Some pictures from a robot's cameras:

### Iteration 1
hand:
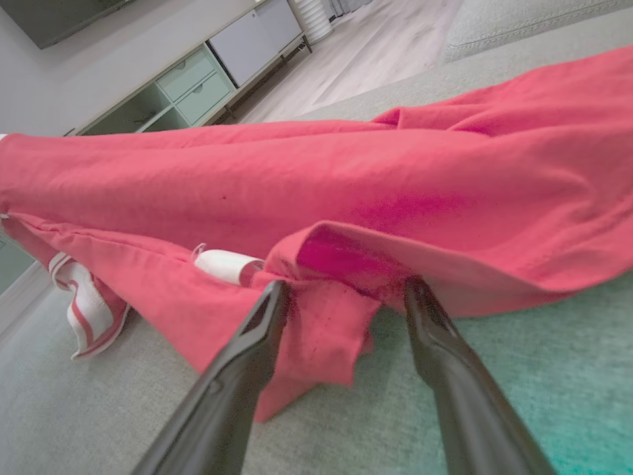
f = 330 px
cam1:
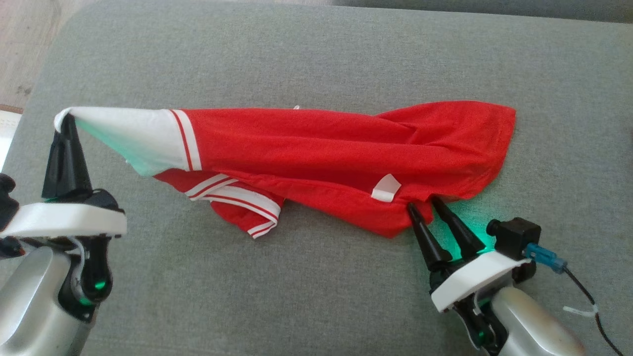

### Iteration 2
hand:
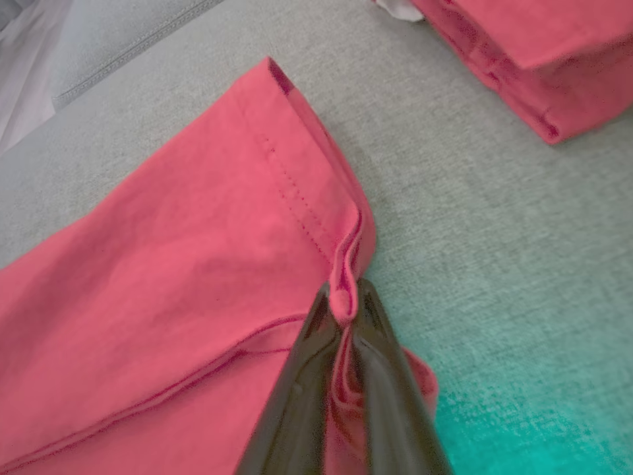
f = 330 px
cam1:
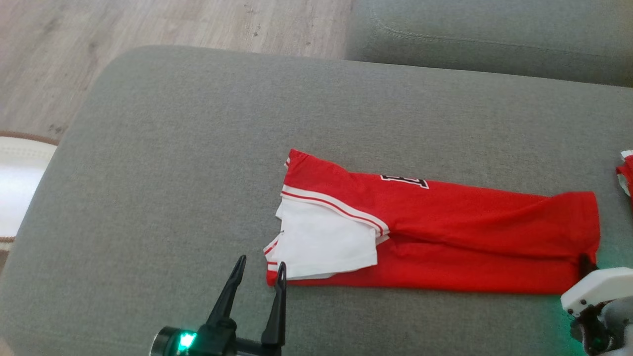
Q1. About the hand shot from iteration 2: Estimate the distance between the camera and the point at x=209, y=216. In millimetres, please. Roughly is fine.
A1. 116

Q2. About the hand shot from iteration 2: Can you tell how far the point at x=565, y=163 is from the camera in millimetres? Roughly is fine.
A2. 95

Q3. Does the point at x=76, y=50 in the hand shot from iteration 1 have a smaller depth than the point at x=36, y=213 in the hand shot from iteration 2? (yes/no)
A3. no

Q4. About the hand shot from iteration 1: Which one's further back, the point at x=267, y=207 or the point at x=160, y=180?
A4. point at x=160, y=180

